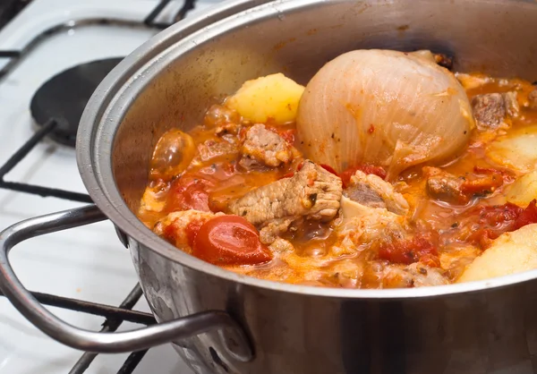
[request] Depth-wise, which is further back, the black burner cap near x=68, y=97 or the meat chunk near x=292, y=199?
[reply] the black burner cap
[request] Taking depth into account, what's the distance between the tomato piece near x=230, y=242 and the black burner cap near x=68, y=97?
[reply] 7.6 inches
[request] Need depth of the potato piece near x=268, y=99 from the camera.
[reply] 19.4 inches
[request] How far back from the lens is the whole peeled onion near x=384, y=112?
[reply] 18.0 inches
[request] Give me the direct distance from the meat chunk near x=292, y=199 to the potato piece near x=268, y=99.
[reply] 3.4 inches
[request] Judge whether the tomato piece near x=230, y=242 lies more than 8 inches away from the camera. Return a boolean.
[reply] true
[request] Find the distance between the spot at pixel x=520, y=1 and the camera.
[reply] 19.5 inches
